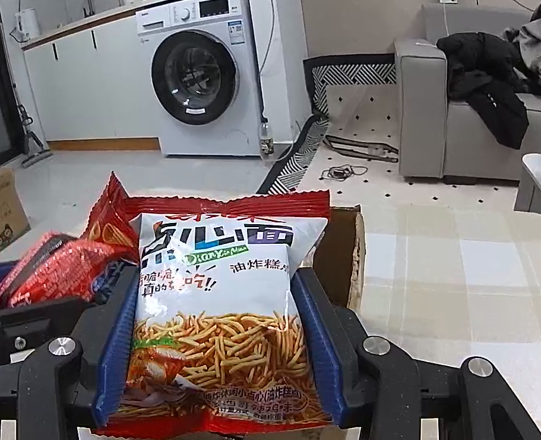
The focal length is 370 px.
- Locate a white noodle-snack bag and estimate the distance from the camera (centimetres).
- 218,310, 9 centimetres
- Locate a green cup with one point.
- I don't see a green cup.
